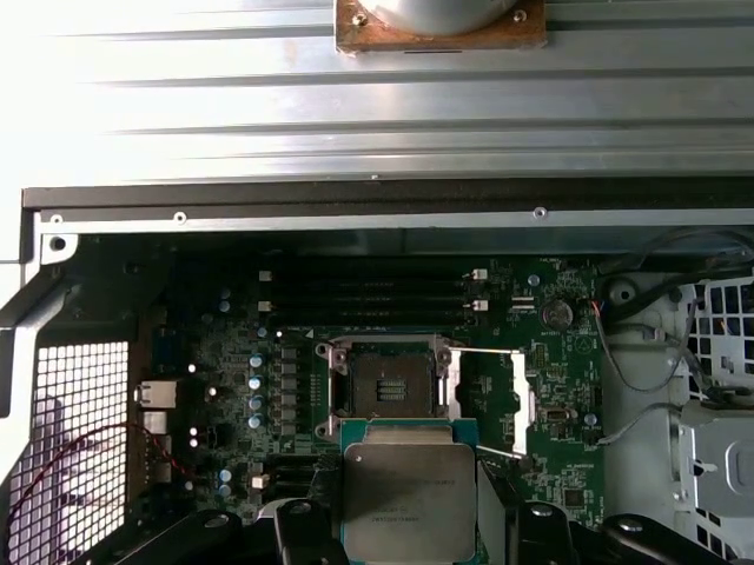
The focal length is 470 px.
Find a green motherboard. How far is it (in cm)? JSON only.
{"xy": [250, 328], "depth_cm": 32.6}
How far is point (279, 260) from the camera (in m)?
0.328
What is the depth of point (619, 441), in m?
0.327
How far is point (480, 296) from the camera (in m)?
0.309
